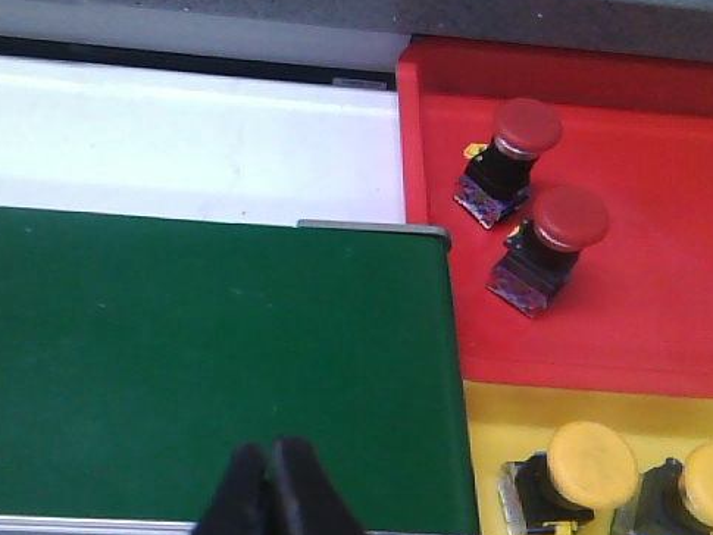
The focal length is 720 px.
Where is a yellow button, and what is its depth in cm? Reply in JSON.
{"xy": [593, 468], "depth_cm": 30.0}
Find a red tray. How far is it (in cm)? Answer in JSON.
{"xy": [646, 321], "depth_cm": 42.2}
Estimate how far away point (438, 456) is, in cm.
30.9
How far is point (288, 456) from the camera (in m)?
0.10
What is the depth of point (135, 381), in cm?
31.5
